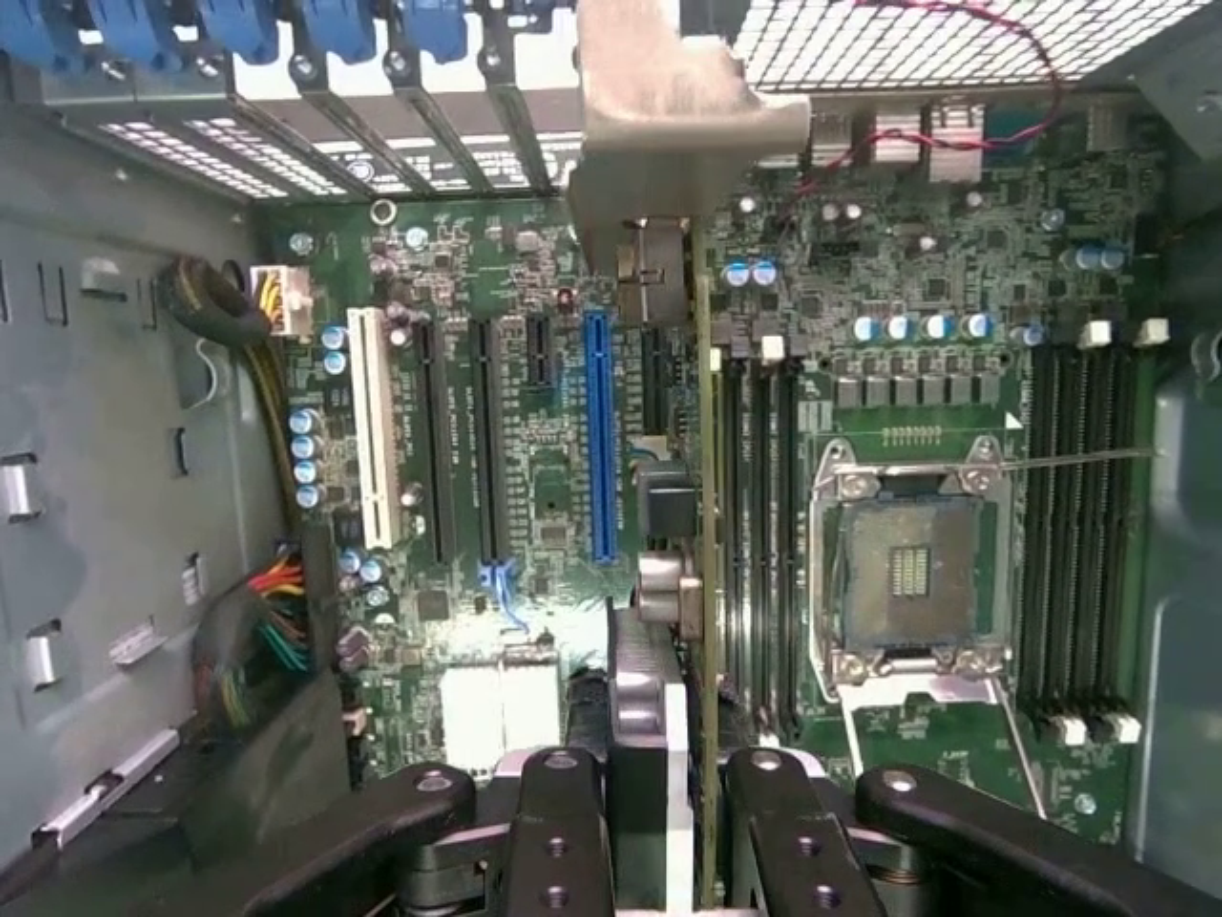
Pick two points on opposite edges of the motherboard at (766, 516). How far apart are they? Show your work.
True size ≈ 30.6 cm
Edge pixels: (336, 562), (1147, 476)
Size in pixels = √((1147 − 336)² + (562 − 476)²) = 816 px
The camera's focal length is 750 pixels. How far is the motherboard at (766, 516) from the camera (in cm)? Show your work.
Distance from the camera = focal length × true size / size in pixels = 750 × 30.6 / 816 = 28.1 cm
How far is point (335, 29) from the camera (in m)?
0.15
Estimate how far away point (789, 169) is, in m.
0.26
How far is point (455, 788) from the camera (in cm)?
9.7
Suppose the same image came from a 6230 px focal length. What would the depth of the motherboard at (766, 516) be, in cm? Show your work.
Distance from the camera = focal length × true size / size in pixels = 6230 × 30.6 / 816 = 233.6 cm
